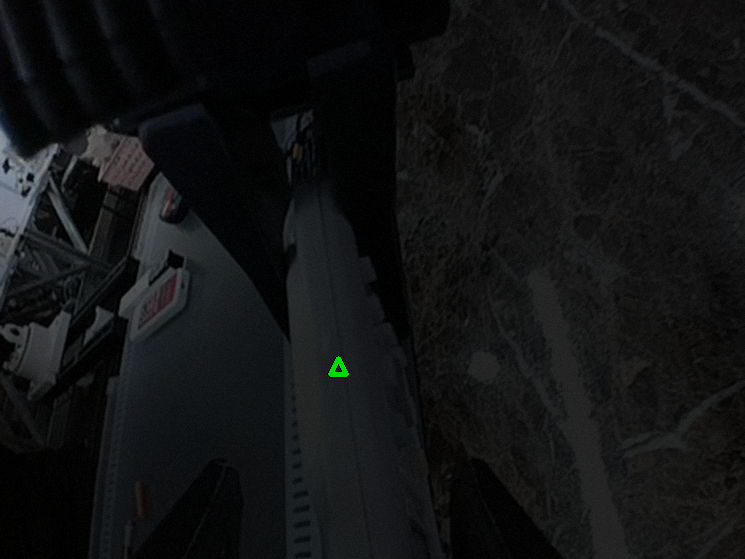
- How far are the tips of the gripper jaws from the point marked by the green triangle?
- 23 mm
